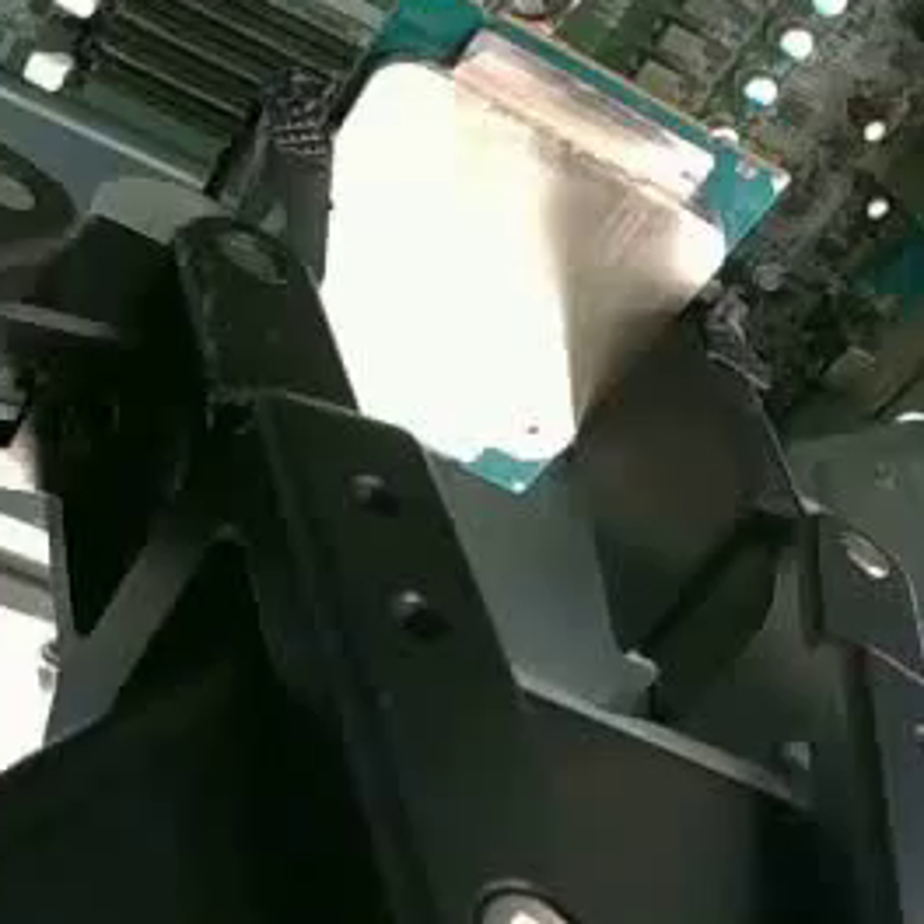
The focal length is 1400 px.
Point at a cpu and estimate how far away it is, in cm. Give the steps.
Position in the image: (523, 229)
Edge pixels: (332, 153), (645, 333)
Apparent span = √((645 − 332)² + (333 − 153)²) = 361 px
Physical span ≈ 3.9 cm
Distance from the camera = focal length × physical span ÷ apparent span = 1400 × 3.9 ÷ 361 = 15.1 cm
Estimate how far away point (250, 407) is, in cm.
8.9
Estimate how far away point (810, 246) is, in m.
0.362
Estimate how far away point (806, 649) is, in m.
0.106
